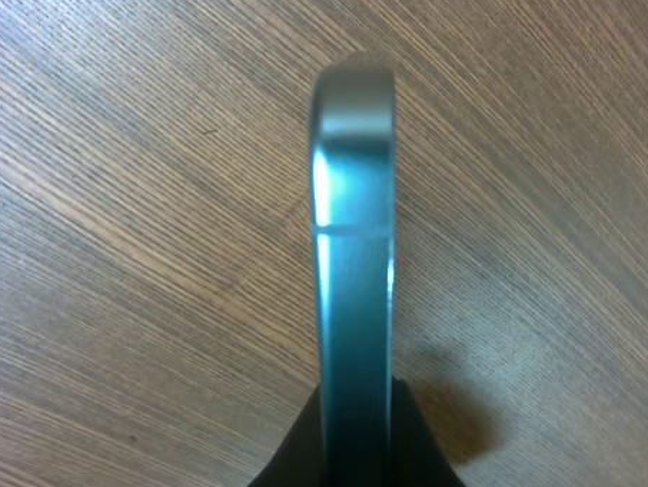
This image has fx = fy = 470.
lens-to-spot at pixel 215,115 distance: 21.0 centimetres
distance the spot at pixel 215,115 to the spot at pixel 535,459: 28.8 centimetres
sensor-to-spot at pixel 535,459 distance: 29.6 centimetres
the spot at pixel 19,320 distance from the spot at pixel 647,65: 33.5 centimetres
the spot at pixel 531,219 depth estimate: 24.5 centimetres
